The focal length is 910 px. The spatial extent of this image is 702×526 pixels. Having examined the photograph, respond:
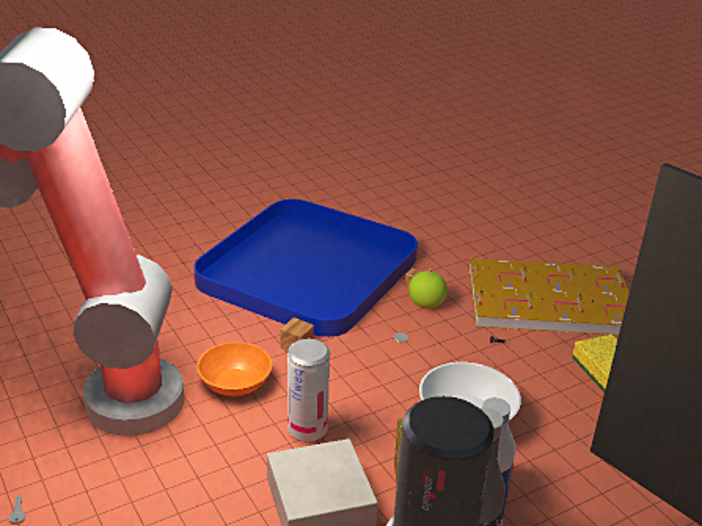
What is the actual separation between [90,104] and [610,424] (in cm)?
149.6

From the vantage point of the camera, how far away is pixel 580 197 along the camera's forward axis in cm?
178.6

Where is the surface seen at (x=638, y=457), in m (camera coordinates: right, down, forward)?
(0.313, 0.213, 1.005)

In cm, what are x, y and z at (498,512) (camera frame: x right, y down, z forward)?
(15.0, 25.5, 93.3)

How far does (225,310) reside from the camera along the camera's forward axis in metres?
1.419

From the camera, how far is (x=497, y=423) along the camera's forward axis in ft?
2.905

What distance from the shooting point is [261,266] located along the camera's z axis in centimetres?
152.5

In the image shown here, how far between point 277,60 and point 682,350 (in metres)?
1.667

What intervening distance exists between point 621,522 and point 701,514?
141mm

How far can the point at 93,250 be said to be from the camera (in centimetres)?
105.2

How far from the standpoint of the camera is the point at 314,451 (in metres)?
1.101

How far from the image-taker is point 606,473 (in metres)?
1.157

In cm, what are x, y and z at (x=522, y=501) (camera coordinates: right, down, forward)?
(20.7, 29.0, 111.0)

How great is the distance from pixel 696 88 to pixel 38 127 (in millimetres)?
1820

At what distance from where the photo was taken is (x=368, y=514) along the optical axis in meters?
1.042

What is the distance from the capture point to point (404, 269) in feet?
4.986
